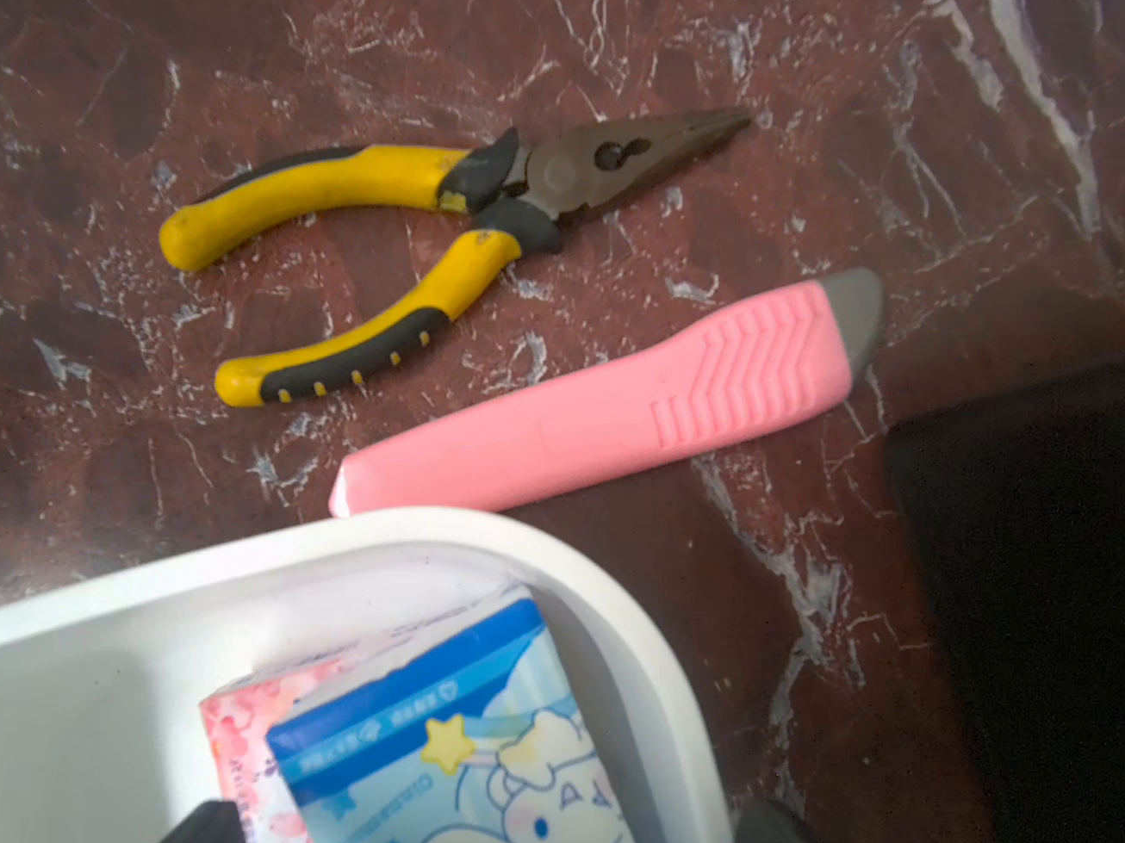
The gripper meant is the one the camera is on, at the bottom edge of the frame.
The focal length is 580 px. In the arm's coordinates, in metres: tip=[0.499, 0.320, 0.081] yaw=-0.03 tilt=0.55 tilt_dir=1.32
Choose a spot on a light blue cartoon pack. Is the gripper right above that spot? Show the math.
Light blue cartoon pack: at (444, 774)
Where the gripper would land: (486, 820)
Error right in the image ≈ -0.007 m
Error up in the image ≈ 0.007 m
Image right, in the arm's axes = (cos(yaw), sin(yaw)) = (cos(-0.03), sin(-0.03)) = (1.000, -0.030)
Image up, in the arm's axes = (-sin(yaw), cos(yaw)) = (0.030, 1.000)
Move = error right * image right + error up * image up = -0.007 * (1.000, -0.030) + 0.007 * (0.030, 1.000) = (-0.007, 0.007) m
Goal = tip + move = (0.499, 0.320) + (-0.007, 0.007) = (0.492, 0.327) m
Length of the move = sqrt((-0.007)^2 + 0.007^2) = 0.010 m
Lined up (within 0.02 m)? 0.010 < 0.02, so yes
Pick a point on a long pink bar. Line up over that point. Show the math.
Long pink bar: at (749, 372)
Where the gripper would land: (486, 820)
Error right in the image ≈ 0.074 m
Error up in the image ≈ 0.086 m
Image right, in the arm's axes = (cos(yaw), sin(yaw)) = (cos(-0.03), sin(-0.03)) = (1.000, -0.030)
Image up, in the arm's axes = (-sin(yaw), cos(yaw)) = (0.030, 1.000)
Move = error right * image right + error up * image up = 0.074 * (1.000, -0.030) + 0.086 * (0.030, 1.000) = (0.077, 0.084) m
Goal = tip + move = (0.499, 0.320) + (0.077, 0.084) = (0.576, 0.404) m
Length of the move = sqrt(0.077^2 + 0.084^2) = 0.114 m
Lined up before moving (within 0.02 m)? 0.114 >= 0.02, so no
